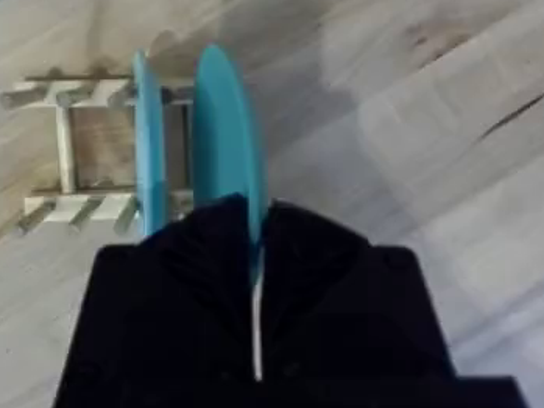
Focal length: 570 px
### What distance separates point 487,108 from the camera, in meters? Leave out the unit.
0.368

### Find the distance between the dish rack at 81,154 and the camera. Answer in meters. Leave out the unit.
0.341

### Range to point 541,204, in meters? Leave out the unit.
0.387

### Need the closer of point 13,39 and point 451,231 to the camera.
point 13,39

